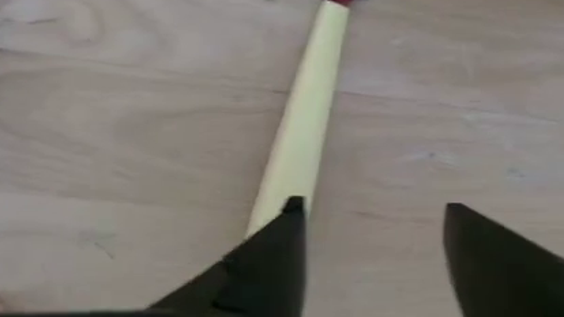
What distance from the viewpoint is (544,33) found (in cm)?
16.5

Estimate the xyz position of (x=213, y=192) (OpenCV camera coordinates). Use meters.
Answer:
(-0.025, 0.012, 0.167)

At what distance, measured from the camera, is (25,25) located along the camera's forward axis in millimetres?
155

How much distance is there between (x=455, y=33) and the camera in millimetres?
163

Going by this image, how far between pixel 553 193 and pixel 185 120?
153 millimetres

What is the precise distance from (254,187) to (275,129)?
0.075ft

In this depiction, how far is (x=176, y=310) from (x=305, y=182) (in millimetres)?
109

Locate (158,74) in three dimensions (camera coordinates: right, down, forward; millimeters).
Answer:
(-43, -30, 159)

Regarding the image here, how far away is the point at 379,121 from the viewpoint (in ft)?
0.546

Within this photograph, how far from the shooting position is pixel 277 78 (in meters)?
0.162

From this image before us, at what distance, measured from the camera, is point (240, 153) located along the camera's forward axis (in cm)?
16.5

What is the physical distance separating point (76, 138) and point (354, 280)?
0.115m

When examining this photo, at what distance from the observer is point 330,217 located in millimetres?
171

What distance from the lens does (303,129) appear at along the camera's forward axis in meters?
0.163

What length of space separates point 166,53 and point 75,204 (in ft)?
0.204

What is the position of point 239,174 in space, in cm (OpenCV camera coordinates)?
(-1.5, 0.6, 16.6)

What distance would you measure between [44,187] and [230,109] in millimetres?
69

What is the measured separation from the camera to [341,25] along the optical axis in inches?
6.29
